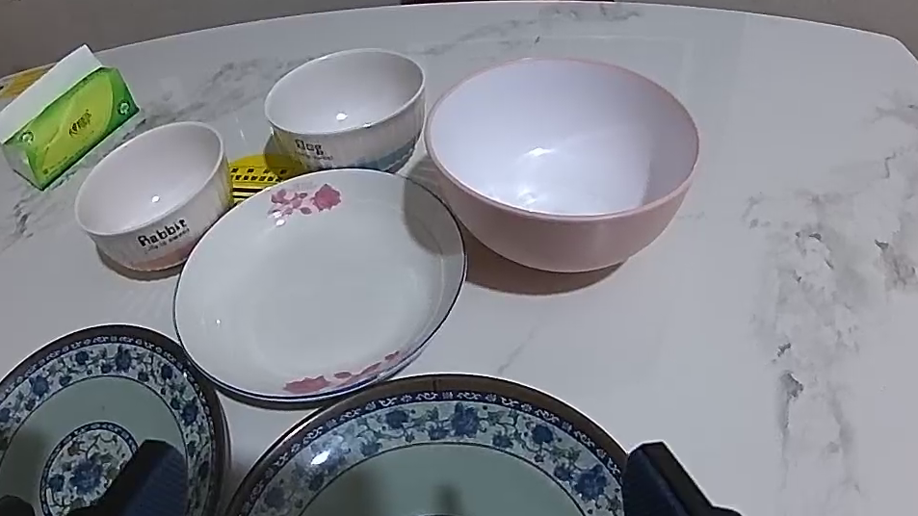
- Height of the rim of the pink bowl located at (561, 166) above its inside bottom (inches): 3.2
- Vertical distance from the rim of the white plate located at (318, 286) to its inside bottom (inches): 1.0
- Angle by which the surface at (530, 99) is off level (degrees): 69
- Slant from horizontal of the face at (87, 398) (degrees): 8
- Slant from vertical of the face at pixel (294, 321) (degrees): 87
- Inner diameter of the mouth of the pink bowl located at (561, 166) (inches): 5.6
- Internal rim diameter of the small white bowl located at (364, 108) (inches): 4.2
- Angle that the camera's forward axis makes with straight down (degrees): 43
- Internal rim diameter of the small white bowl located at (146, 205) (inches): 4.2
